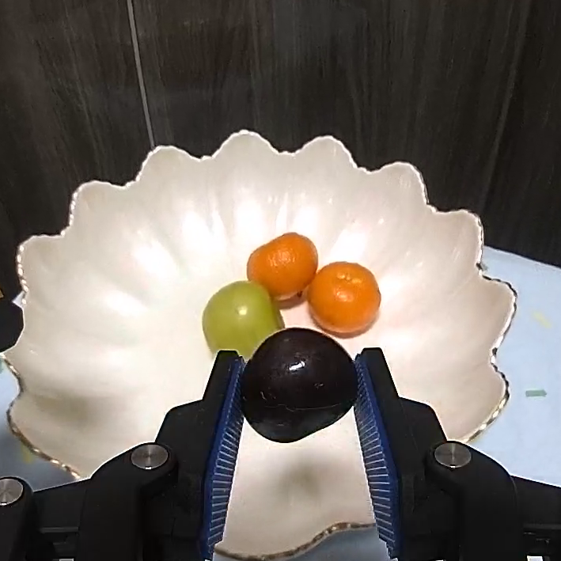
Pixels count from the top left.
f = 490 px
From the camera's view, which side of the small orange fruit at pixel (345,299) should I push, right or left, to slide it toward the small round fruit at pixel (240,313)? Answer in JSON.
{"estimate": "right"}
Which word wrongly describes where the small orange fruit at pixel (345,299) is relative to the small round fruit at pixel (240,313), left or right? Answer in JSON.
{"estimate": "left"}
